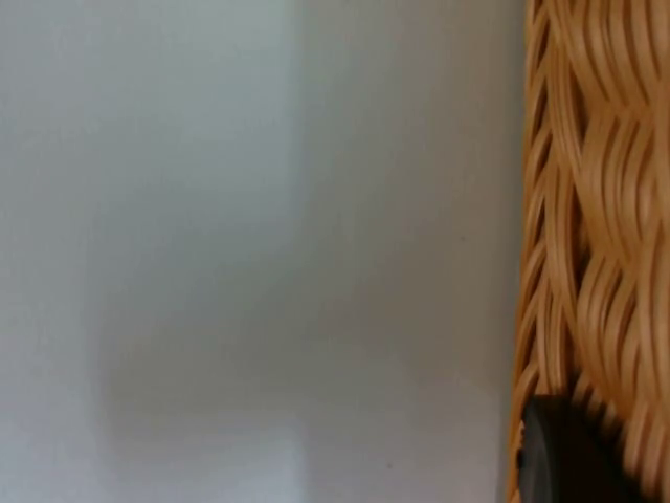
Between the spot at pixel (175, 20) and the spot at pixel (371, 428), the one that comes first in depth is the spot at pixel (175, 20).
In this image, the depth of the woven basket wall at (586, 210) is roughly 4 inches.
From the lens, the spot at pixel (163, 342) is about 5 inches away.
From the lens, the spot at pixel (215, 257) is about 5 inches away.
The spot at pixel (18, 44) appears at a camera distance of 4 inches.
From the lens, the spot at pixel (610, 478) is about 4 inches away.
